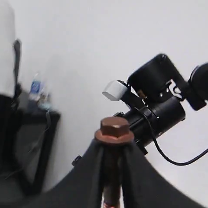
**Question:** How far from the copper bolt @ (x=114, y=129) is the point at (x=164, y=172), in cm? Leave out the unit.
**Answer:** 78.5

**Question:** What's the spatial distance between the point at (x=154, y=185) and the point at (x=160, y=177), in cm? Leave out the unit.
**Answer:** 0.6

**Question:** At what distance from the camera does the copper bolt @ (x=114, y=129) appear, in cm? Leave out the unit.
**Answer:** 10.3

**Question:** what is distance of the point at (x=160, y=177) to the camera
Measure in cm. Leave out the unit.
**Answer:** 8.0

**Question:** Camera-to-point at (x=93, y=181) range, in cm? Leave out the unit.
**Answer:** 7.7

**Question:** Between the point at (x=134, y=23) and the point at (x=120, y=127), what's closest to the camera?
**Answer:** point at (x=120, y=127)

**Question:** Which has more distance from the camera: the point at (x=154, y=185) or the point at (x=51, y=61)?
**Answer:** point at (x=51, y=61)

